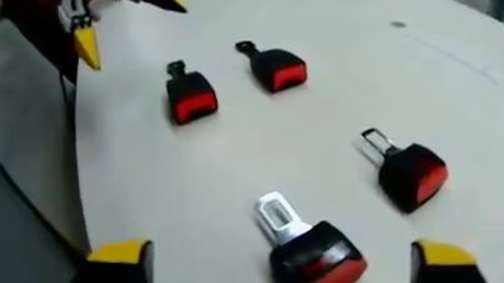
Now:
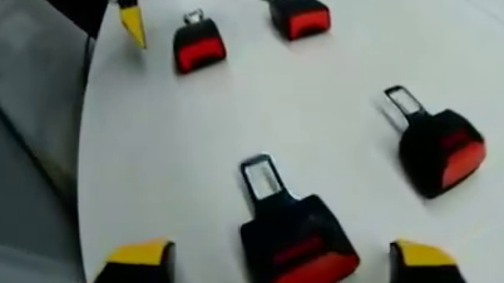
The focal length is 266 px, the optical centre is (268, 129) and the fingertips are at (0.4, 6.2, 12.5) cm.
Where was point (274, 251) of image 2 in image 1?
[303, 266]
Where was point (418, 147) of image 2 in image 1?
[394, 174]
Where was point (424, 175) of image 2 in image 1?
[402, 196]
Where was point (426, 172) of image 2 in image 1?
[404, 193]
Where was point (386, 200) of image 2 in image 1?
[375, 219]
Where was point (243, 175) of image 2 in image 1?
[258, 212]
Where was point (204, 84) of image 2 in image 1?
[202, 134]
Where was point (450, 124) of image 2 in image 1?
[418, 155]
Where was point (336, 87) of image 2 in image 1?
[319, 132]
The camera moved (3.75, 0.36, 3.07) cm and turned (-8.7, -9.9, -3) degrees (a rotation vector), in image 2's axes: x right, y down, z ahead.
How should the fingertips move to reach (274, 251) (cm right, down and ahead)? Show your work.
Match in image 1: (303, 266)
Lens distortion: large, but it has little effect on this depth
Corrected for the turn = (303, 266) rotated by (8.7, 9.9, 3) degrees = (341, 225)
Disparity in x = 341 - 274 = 67 px
Pixels from centre = 341 - 268 = 73 px
Depth = (focal length * move right - pixels from centre * move ahead) / disparity = (266 * 3.75 - 73 * 3.07) / 67 = (997.5 - 224.11) / 67 = 773.39 / 67 = 11.5 cm
Right of the camera: about 0.3 cm
Down from the camera: about 5.7 cm
From the fingertips = (right, down, depth) - fingertips = (0.3, 5.7, 11.5) - (0.4, 6.2, 12.5) = (-0.1, -0.5, -1.0) cm
Between the fingers? yes
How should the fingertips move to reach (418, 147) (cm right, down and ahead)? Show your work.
Match in image 1: (394, 174)
Lens distortion: large, but it has little effect on this depth
Corrected for the turn = (394, 174) rotated by (8.7, 9.9, 3) degrees = (451, 144)
Disparity in x = 451 - 418 = 33 px
Pixels from centre = 451 - 268 = 183 px
Depth = (focal length * move right - pixels from centre * move ahead) / disparity = (266 * 3.75 - 183 * 3.07) / 33 = (997.5 - 561.81) / 33 = 435.69 / 33 = 13.2 cm
Right of the camera: about 8.4 cm
Down from the camera: about 1.0 cm
From the fingertips = (right, down, depth) - fingertips = (8.4, 1.0, 13.2) - (0.4, 6.2, 12.5) = (8.0, -5.2, 0.7) cm
Between the fingers? no
